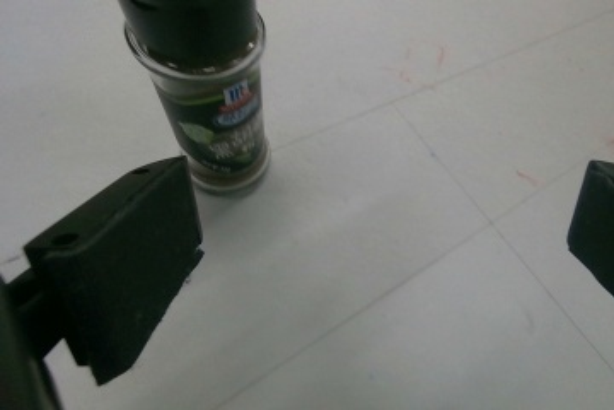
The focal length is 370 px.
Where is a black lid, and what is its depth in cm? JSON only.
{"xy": [195, 33], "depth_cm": 10.4}
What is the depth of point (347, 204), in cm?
18.8
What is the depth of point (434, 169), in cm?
20.7
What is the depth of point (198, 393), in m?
0.138
